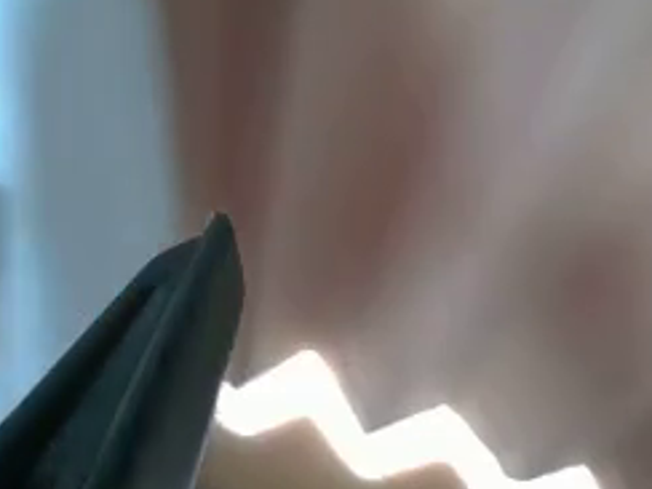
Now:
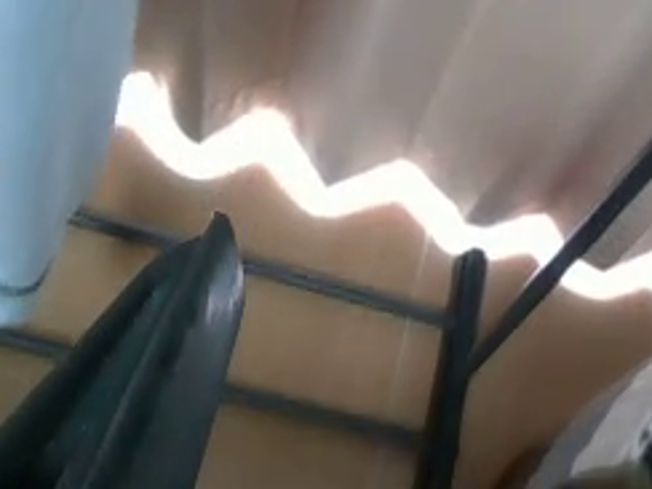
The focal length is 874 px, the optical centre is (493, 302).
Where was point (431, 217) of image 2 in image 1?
[474, 478]
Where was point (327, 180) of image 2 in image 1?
[366, 426]
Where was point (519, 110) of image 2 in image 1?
[569, 389]
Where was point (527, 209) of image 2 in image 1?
[569, 468]
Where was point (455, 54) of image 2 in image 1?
[508, 341]
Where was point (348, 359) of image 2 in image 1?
out of view
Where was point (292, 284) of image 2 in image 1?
out of view
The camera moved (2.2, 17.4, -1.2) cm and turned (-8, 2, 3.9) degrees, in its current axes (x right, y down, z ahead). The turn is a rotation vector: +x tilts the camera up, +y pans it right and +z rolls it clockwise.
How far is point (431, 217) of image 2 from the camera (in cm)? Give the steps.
In image 1: (474, 478)
Lens distortion: small
Corrected for the turn = (474, 478) rotated by (8, -2, -3.9) degrees = (452, 356)
Disparity in y = 356 - 217 = 139 px
Pixels from centre = 356 - 302 = 54 px
Depth = (focal length · move down - pixels from centre · move ahead) / disparity = (874 · 17.4 - 54 · (-1.2)) / 139 = (15207.6 - (-64.8)) / 139 = 15272.4 / 139 = 109.9 cm
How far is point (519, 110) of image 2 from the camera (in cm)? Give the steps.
In image 1: (569, 389)
Lens distortion: small
Corrected for the turn = (569, 389) rotated by (8, -2, -3.9) degrees = (540, 262)
Disparity in y = 262 - 110 = 152 px
Pixels from centre = 262 - 302 = -40 px
Depth = (focal length · move down - pixels from centre · move ahead) / disparity = (874 · 17.4 - (-40) · (-1.2)) / 152 = (15207.6 - 48) / 152 = 15159.6 / 152 = 99.7 cm
